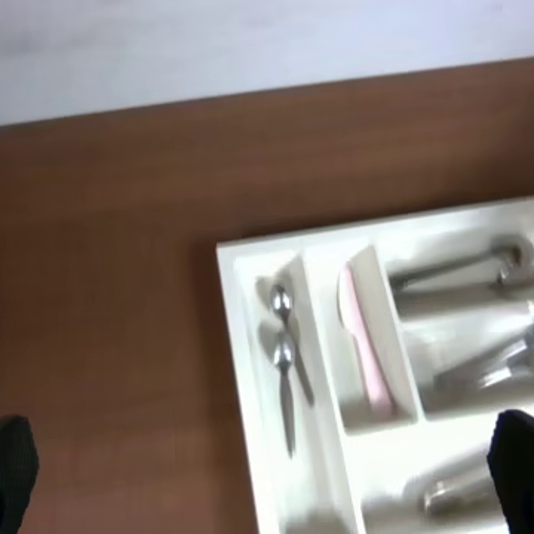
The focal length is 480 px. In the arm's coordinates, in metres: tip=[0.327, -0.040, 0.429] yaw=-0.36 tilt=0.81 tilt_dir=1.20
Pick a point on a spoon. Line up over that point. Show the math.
Spoon: at (284, 353)
Going straight down, the gripper lands at: (260, 445)
Error right in the image ≈ 0.026 m
Error up in the image ≈ 0.096 m
Image right, in the arm's axes = (cos(yaw), sin(yaw)) = (cos(-0.36), sin(-0.36)) = (0.936, -0.352)
Image up, in the arm's axes = (-sin(yaw), cos(yaw)) = (0.352, 0.936)
Move = error right × image right + error up × image up = 0.026 × (0.936, -0.352) + 0.096 × (0.352, 0.936) = (0.058, 0.081) m
New position = tip + move = (0.327, -0.040) + (0.058, 0.081) = (0.385, 0.041) m
Length of the move = √(0.058² + 0.081²) = 0.100 m
Already lined up (within 0.02 m)? 0.100 ≥ 0.02, so no
